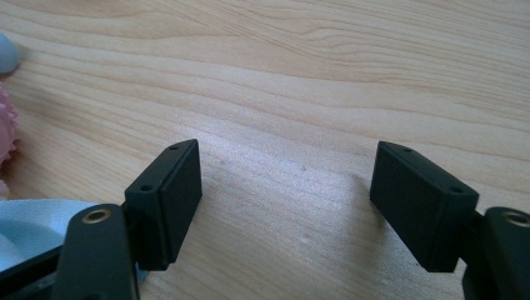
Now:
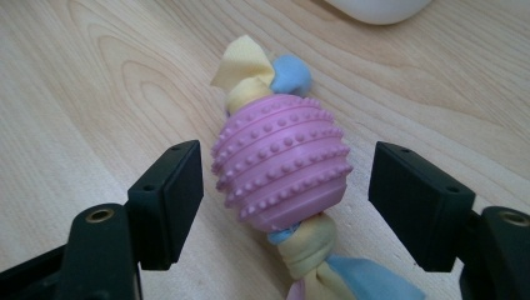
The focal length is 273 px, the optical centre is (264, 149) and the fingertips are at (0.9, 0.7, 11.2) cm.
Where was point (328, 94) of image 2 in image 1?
[50, 58]
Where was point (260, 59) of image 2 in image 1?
out of view
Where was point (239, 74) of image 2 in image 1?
out of view
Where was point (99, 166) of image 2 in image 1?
out of view
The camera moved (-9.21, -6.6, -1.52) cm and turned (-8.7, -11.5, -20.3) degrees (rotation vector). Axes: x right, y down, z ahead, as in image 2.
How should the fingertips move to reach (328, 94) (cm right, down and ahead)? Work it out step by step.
Same point in image 1: (50, 58)
Lens distortion: small
With the camera's turn undone = (50, 58) rotated by (8.7, 11.5, 20.3) degrees = (162, -35)
Shift in x = 162 - 328 = -166 px
Pixels from centre = 162 - 264 = -102 px
Depth = (focal length * move right - pixels from centre * move ahead) / shift = (273 * (-9.21) - (-102) * (-1.52)) / (-166) = (-2514.33 - 155.04) / (-166) = -2669.37 / (-166) = 16.1 cm
Right of the camera = (x - centre x) * depth / focal length = (328 - 264) * 16.1 / 273 = 3.8 cm
Down from the camera = (y - centre y) * depth / focal length = (94 - 149) * 16.1 / 273 = -3.2 cm
Offset = (right, down, depth) - fingertips = (3.8, -3.2, 16.1) - (0.9, 0.7, 11.2) = (2.9, -3.9, 4.9) cm
Between the fingers? no
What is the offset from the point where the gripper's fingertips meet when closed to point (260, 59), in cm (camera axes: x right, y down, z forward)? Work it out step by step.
Same point in image 1: out of view, so can't triangulate
Depth by eye: about 12.7 cm
Right of the camera = (x - centre x) * depth / focal length = (260 - 264) * 12.7 / 273 = -0.2 cm
Down from the camera = (y - centre y) * depth / focal length = (59 - 149) * 12.7 / 273 = -4.2 cm
Offset = (right, down, depth) - fingertips = (-0.2, -4.2, 12.7) - (0.9, 0.7, 11.2) = (-1.1, -4.9, 1.5) cm
Between the fingers? no
